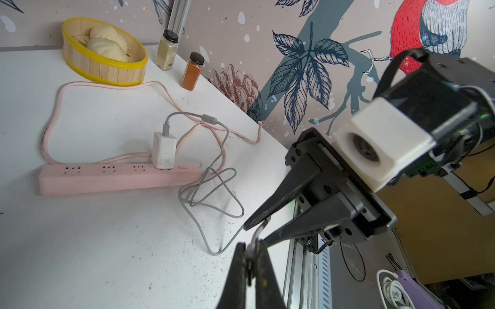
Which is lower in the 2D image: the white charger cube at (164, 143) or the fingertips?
the fingertips
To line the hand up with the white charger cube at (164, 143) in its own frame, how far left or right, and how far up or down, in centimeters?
left by 14.8 centimeters; down by 4.2 centimeters
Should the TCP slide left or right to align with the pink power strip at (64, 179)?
left
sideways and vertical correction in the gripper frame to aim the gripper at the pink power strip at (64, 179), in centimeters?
left by 24.8 centimeters; down by 5.2 centimeters
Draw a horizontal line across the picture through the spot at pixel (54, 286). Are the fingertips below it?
no
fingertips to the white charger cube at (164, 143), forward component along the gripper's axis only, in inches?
about 8.8 inches
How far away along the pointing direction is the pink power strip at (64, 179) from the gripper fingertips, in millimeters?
about 133 millimeters
